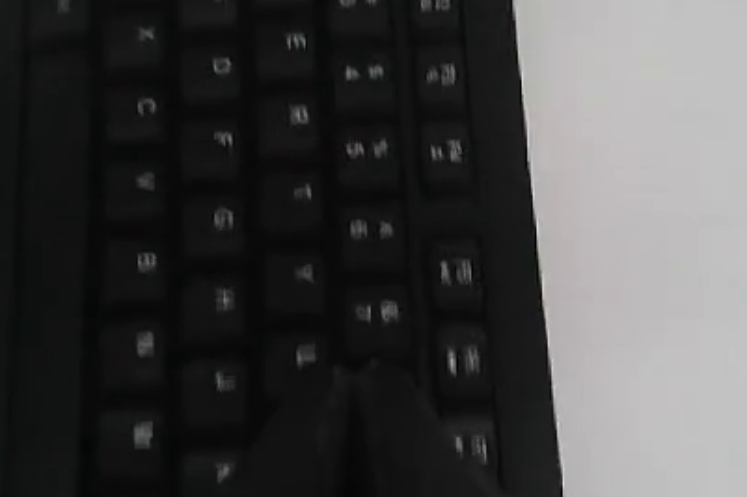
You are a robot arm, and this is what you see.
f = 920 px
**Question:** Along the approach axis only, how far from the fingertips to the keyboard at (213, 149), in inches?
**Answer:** 4.6 inches

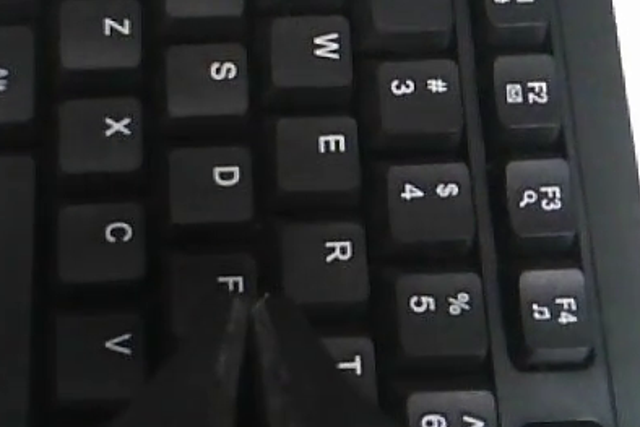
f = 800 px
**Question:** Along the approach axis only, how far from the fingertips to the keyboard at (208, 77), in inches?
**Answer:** 1.6 inches

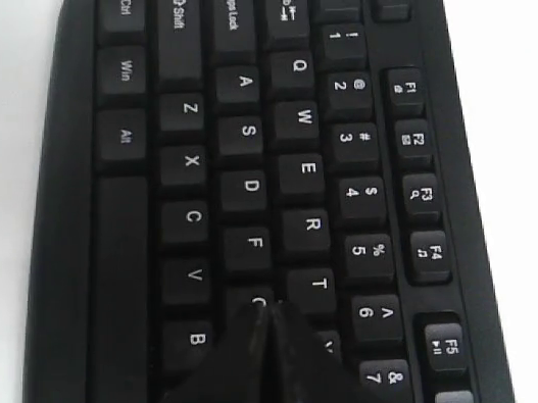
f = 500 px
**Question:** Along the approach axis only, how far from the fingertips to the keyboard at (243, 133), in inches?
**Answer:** 2.6 inches

